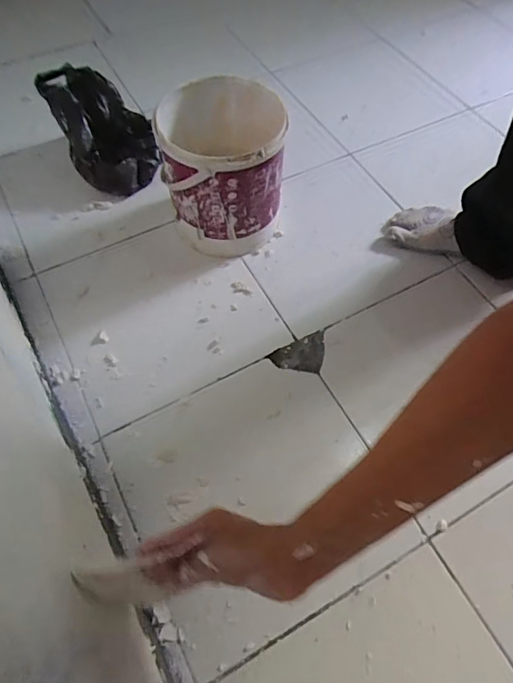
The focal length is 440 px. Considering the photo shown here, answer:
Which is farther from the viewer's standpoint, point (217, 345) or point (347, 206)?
point (347, 206)

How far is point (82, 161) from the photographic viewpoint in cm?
75.7

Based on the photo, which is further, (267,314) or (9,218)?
(9,218)

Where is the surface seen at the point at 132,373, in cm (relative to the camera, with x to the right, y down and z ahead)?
(-17.4, 4.5, 62.4)

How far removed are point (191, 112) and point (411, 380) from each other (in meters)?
0.530

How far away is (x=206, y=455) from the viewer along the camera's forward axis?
0.566 meters

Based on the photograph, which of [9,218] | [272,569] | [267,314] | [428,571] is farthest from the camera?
[9,218]

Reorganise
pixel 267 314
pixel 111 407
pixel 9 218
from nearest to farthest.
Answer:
pixel 111 407
pixel 267 314
pixel 9 218

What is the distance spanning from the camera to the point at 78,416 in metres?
0.594

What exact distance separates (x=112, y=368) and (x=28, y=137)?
0.596 meters

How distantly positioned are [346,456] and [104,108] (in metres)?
0.706

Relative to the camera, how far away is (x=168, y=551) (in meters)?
0.339

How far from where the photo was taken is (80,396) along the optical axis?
608mm

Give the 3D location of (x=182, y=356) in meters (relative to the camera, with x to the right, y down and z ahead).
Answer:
(-0.107, 0.021, 0.638)

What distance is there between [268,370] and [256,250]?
21.7cm

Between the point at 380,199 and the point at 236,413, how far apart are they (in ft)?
1.615

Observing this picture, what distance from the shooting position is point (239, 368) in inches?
24.76

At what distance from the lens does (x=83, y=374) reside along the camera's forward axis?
2.046 ft

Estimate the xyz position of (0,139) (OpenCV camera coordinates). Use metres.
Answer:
(-0.536, -0.423, 0.926)

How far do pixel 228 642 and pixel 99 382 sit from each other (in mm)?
355

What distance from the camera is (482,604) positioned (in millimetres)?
495

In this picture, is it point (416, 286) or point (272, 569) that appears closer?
point (272, 569)

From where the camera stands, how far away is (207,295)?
0.688 metres
